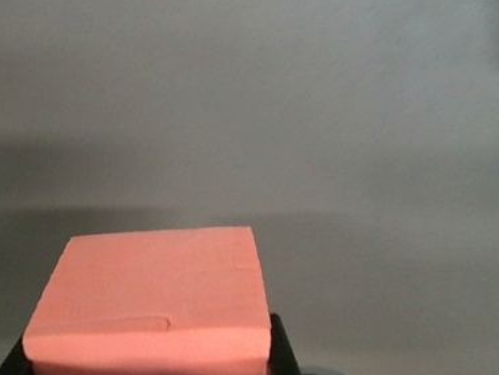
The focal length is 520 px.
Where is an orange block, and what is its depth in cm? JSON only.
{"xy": [148, 336], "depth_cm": 12.3}
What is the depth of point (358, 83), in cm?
27.4
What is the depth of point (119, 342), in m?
0.124
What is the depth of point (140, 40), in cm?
27.4
